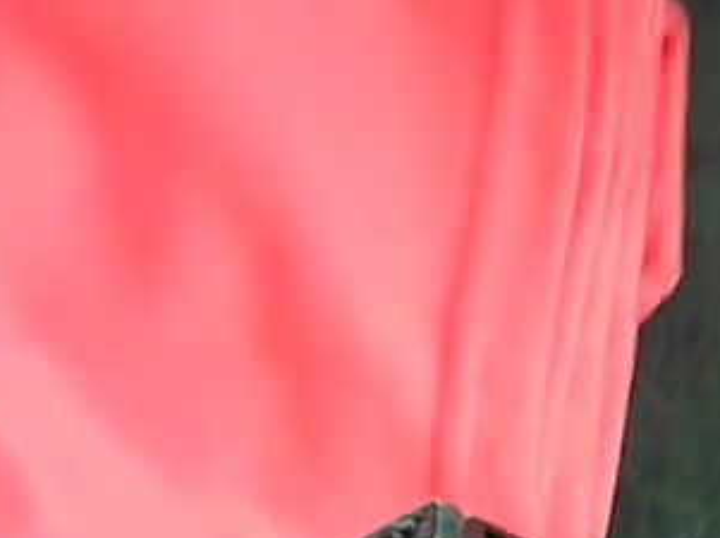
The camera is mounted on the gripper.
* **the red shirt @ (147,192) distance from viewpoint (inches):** 8.8
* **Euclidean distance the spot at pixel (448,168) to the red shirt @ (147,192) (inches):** 2.4
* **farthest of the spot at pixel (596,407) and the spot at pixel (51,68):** spot at pixel (51,68)
